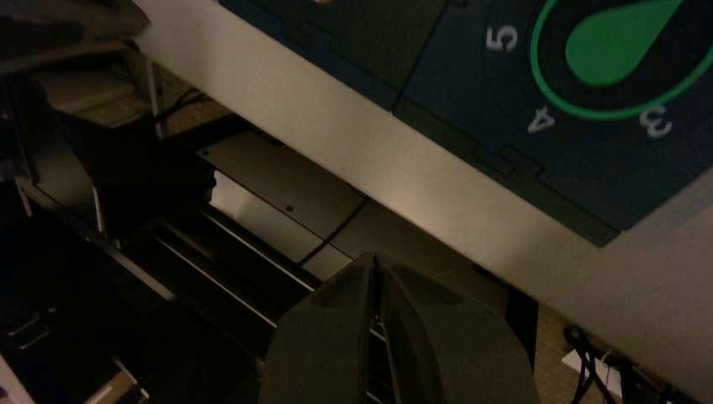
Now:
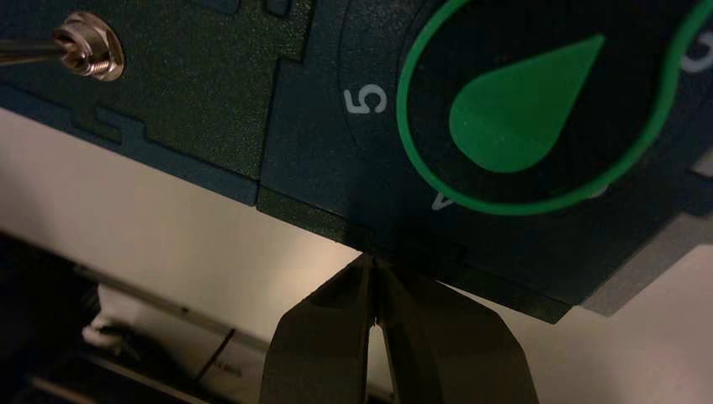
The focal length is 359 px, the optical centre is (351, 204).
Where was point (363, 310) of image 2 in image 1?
on the gripper
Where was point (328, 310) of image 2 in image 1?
on the gripper
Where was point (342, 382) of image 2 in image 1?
on the gripper
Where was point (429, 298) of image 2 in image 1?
on the gripper
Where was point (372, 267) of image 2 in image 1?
on the gripper
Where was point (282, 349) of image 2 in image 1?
on the gripper
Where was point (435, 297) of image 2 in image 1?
on the gripper
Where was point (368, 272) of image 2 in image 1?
on the gripper
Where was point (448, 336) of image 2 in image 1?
on the gripper
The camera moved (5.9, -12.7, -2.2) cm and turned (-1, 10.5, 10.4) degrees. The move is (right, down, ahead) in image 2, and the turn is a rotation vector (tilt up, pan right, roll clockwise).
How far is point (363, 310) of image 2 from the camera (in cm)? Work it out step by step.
Same point in image 1: it moves with the camera, so can't triangulate
Depth ≈ 8.9 cm
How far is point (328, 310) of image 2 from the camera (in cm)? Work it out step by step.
Same point in image 1: it moves with the camera, so can't triangulate
Depth ≈ 8.7 cm
